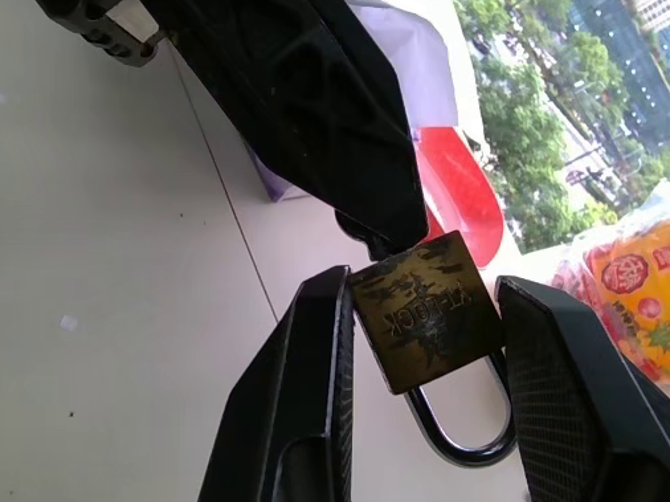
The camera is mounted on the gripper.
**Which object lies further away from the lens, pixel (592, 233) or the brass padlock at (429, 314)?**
Pixel (592, 233)

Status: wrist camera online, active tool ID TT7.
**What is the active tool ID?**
TT7

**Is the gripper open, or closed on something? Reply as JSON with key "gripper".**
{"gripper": "closed on something"}

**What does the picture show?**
A black gripper holds a brass-coloured padlock above a pale surface, with another black tool beside it and a window looking onto trees behind.

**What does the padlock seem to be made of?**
It seems to be made of metal, with a brass-like body.

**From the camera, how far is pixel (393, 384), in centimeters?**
9.9 cm

